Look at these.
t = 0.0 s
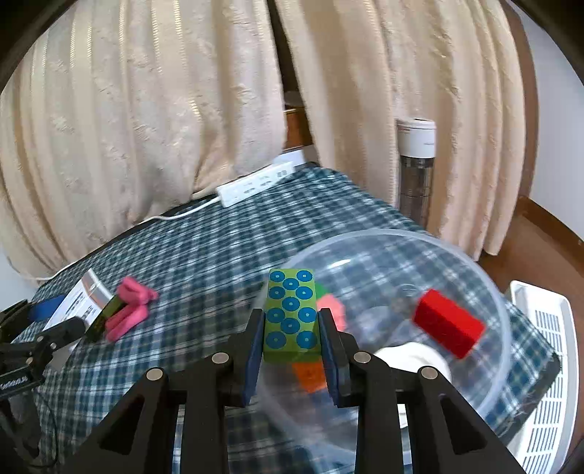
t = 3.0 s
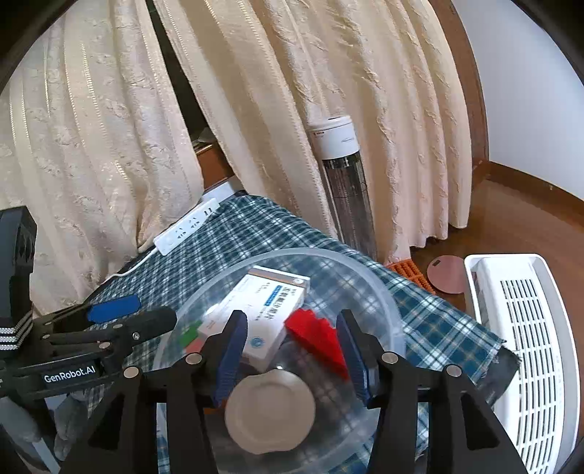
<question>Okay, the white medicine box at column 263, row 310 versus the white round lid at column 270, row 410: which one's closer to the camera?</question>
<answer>the white round lid</answer>
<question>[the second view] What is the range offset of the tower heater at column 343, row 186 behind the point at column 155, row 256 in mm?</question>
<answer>roughly 102 mm</answer>
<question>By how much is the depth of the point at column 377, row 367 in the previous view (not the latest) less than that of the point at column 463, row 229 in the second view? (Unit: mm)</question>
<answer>1069 mm</answer>
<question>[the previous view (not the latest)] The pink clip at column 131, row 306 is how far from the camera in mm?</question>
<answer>roughly 241 mm</answer>
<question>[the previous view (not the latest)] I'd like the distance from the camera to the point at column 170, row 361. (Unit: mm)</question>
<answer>roughly 195 mm</answer>
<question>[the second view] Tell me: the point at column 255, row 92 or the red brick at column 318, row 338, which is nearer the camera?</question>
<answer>the red brick at column 318, row 338</answer>
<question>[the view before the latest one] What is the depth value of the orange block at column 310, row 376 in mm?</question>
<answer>roughly 145 mm</answer>
